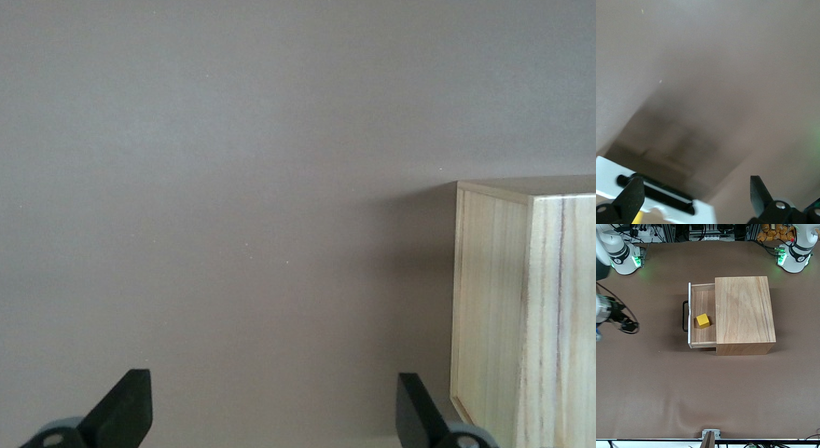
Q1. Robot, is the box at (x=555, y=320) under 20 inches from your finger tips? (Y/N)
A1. Y

